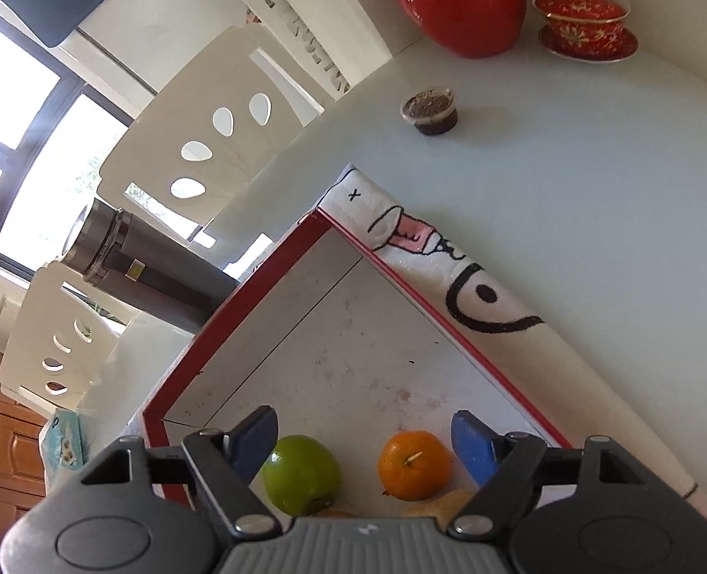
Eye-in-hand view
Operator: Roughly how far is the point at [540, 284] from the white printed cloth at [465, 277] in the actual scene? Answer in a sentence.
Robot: They're about 5.5 centimeters apart.
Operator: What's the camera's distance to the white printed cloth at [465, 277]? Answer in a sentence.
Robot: It's about 23.4 centimeters away.
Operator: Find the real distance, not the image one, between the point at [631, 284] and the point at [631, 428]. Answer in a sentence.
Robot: It comes to 9.8 centimeters.
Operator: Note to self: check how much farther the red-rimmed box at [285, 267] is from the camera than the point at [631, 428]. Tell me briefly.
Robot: Estimated 11.1 centimeters.
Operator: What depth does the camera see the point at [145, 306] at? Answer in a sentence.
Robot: It's roughly 31.9 centimeters from the lens.
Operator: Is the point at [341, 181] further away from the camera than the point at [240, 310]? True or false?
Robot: True
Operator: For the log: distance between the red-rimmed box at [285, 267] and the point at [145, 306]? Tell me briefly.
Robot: Around 16.7 centimeters.
